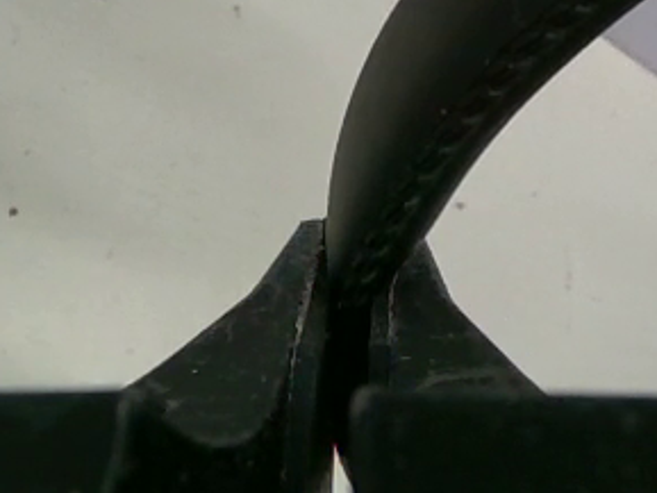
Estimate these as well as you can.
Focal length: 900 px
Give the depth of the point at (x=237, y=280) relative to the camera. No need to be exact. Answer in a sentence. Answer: The camera is separated from the point at (x=237, y=280) by 0.54 metres.
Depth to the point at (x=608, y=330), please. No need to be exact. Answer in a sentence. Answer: From where the picture was taken, the point at (x=608, y=330) is about 0.69 metres away.
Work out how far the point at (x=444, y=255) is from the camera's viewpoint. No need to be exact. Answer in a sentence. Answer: The point at (x=444, y=255) is at a depth of 0.62 metres.
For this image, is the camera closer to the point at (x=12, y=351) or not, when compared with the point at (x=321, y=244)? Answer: No.
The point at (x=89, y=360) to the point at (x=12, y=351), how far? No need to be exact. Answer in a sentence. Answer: The point at (x=89, y=360) and the point at (x=12, y=351) are 0.04 metres apart.
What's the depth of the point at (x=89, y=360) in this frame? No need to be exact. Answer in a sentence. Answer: The distance between the lens and the point at (x=89, y=360) is 0.49 metres.
